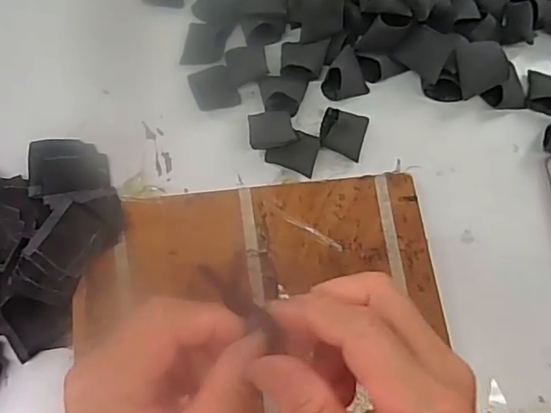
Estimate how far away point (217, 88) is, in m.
0.454
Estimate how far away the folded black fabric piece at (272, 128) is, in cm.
42.2
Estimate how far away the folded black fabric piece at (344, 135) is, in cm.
43.3
